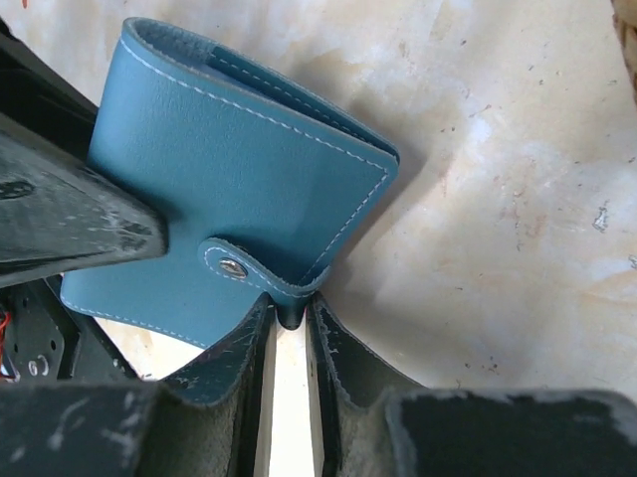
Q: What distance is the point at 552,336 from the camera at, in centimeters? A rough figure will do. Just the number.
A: 11
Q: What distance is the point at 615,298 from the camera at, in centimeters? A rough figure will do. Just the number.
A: 10
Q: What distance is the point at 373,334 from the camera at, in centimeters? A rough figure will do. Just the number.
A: 14
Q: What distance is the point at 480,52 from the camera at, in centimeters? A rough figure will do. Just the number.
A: 11
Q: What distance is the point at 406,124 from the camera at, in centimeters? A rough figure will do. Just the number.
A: 13
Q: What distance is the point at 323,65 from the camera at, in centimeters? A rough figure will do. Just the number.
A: 14
